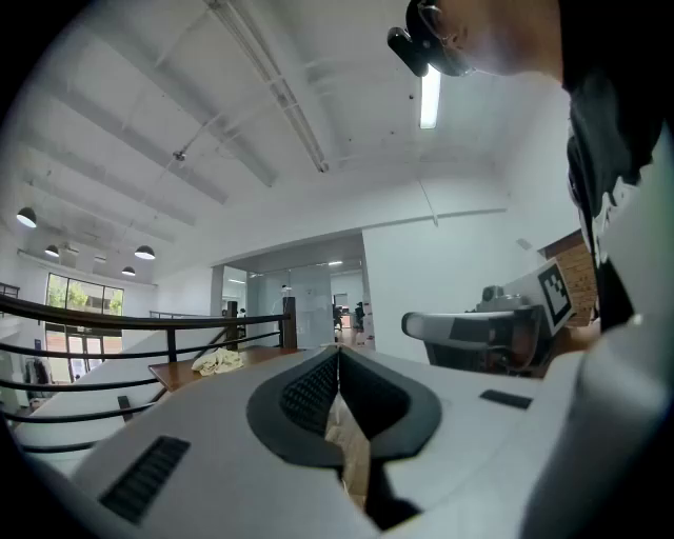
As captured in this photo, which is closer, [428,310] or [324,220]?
[428,310]

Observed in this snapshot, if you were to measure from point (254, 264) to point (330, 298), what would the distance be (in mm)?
2611

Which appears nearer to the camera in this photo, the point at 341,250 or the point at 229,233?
the point at 229,233

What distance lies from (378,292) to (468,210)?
184.7 centimetres

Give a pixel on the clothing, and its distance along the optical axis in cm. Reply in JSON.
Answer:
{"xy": [219, 361], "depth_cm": 73.3}

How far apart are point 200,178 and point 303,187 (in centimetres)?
241.1

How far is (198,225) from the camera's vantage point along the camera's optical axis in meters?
3.742

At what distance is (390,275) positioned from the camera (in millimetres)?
2130

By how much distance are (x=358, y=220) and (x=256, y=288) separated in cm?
441.2

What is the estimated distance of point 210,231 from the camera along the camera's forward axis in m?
3.475

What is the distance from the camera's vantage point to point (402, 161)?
2307 mm

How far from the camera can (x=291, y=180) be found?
2.913m

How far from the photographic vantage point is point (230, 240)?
3.121 metres

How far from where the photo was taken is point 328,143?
6.855ft

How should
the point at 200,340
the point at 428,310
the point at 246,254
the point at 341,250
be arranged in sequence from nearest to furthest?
the point at 428,310 < the point at 200,340 < the point at 246,254 < the point at 341,250

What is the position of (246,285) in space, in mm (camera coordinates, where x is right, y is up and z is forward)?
(-2955, -484, 4890)

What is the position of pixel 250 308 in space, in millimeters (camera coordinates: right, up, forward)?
(-2833, -1248, 4829)

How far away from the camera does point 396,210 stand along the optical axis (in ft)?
7.232
